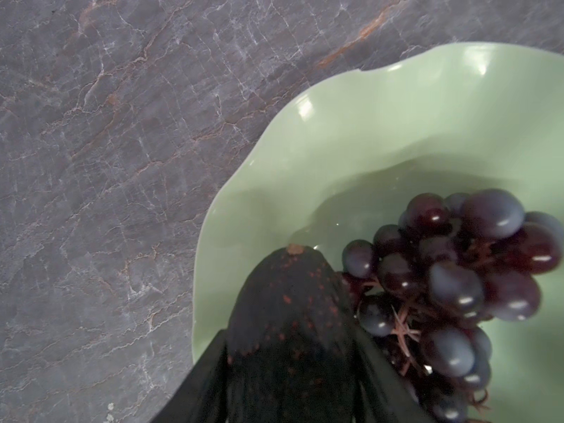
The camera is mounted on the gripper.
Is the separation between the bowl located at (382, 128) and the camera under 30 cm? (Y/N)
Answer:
Y
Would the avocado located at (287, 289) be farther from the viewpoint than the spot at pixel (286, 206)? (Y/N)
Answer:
N
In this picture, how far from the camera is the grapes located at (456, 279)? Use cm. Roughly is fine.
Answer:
roughly 9 cm
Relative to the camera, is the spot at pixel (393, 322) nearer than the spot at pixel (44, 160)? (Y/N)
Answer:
Y
